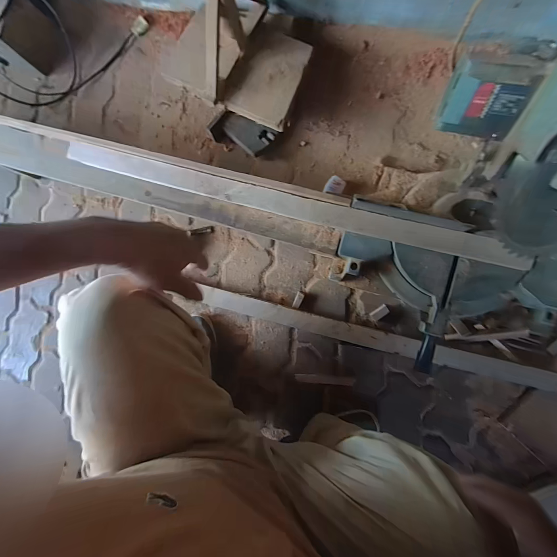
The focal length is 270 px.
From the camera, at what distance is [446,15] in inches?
21.79

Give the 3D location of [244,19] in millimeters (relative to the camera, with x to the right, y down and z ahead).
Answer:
(-76, -583, 597)

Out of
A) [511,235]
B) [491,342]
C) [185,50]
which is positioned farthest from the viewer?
[185,50]

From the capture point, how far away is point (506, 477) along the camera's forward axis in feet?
1.955

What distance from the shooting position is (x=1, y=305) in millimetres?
752

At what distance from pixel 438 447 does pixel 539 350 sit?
307 millimetres

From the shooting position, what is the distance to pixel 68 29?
2.361 feet

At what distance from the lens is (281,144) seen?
68.5 centimetres

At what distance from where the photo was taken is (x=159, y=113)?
0.725 meters

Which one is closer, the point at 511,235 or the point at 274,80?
the point at 511,235

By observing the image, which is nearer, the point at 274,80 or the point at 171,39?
the point at 274,80

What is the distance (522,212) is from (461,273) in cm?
18.1

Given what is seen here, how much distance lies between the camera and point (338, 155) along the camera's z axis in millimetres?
651

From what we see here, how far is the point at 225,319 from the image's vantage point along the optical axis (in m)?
0.687

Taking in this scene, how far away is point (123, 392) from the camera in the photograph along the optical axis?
316 mm

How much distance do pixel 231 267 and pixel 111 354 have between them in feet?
1.341

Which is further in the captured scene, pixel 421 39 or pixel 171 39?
pixel 171 39

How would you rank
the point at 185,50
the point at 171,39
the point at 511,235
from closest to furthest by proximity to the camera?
the point at 511,235 < the point at 185,50 < the point at 171,39

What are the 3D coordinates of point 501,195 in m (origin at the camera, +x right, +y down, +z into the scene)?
(0.362, -0.134, 0.431)

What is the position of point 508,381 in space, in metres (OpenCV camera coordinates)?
(0.513, 0.229, 0.593)

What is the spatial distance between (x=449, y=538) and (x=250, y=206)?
55.9cm

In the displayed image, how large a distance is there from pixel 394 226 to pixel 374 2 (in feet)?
1.655

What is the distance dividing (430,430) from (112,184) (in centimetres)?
92.3
